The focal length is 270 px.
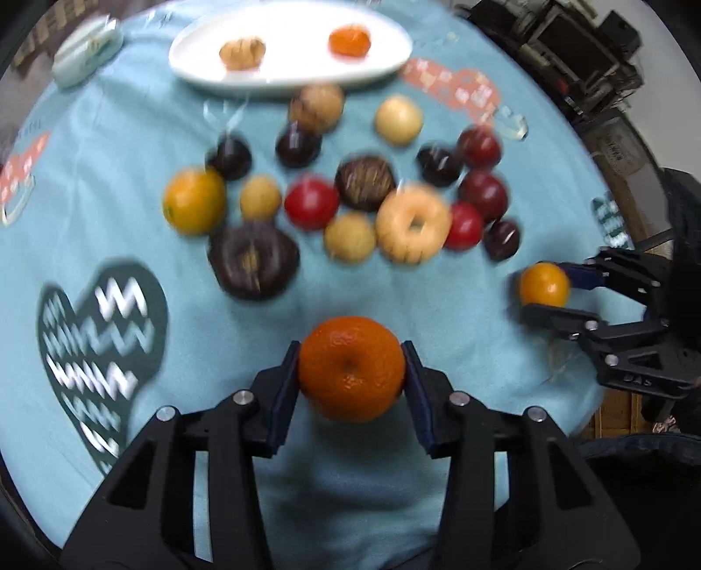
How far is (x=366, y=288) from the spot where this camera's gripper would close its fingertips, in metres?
0.04

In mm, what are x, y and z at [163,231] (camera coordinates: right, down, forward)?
(-118, -30, 138)

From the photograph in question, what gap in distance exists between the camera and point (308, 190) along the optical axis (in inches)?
5.48

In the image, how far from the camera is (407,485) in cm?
12.2

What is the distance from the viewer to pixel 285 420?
78 millimetres

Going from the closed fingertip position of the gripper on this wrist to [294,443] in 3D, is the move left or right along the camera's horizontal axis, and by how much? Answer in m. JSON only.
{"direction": "left", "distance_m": 0.029}

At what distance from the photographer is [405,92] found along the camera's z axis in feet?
0.70

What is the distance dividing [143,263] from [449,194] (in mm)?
217

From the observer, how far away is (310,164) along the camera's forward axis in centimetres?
17.0

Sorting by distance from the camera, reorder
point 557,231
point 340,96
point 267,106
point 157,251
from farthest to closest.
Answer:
point 557,231, point 267,106, point 340,96, point 157,251

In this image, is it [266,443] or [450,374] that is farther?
[450,374]

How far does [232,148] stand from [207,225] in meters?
0.05

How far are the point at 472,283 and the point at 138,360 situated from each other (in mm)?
215

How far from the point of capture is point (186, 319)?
12.7 cm

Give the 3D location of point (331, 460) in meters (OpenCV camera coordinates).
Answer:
(-0.010, 0.098, 0.121)

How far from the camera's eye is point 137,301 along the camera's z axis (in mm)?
122

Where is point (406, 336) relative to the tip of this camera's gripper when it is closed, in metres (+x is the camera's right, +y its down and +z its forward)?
(0.032, -0.001, 0.018)

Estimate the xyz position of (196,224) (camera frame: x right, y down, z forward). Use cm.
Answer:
(-8.2, -2.9, 12.5)

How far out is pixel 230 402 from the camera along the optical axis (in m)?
0.07

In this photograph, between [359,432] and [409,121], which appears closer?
[359,432]

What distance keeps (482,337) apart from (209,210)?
18.0 cm

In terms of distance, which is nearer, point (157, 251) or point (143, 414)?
point (143, 414)

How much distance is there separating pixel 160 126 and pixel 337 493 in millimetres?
292

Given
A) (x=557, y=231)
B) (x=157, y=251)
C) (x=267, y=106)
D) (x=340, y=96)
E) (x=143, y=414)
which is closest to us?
(x=143, y=414)

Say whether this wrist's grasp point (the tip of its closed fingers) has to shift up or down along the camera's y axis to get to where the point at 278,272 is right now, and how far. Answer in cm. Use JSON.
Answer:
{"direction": "up", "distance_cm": 3.8}

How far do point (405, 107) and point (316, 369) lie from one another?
17.9cm

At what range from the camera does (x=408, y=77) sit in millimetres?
224
